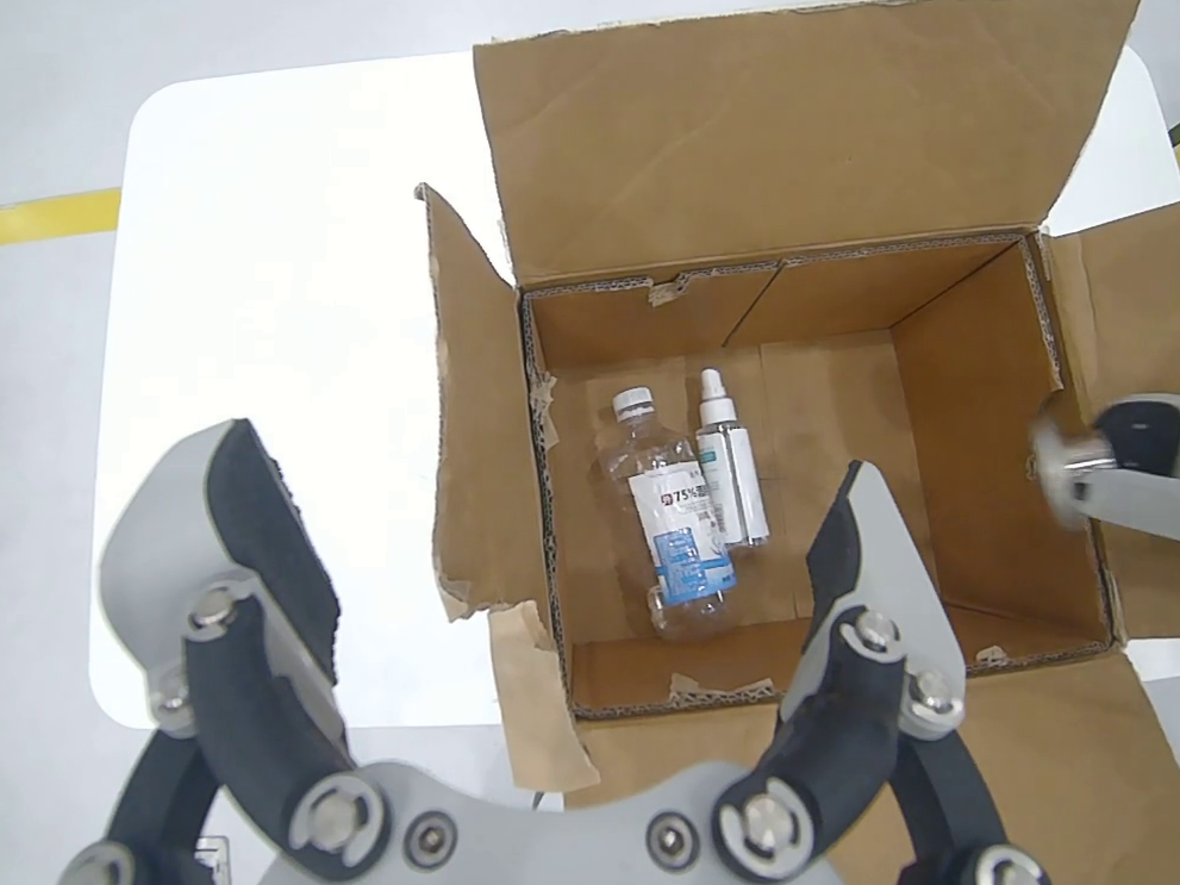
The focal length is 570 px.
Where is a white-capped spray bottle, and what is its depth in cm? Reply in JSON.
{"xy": [724, 444], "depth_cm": 42.4}
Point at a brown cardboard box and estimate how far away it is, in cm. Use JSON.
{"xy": [809, 204], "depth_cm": 29.4}
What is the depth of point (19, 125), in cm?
120.6
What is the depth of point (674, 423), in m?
0.461
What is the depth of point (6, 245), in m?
1.167
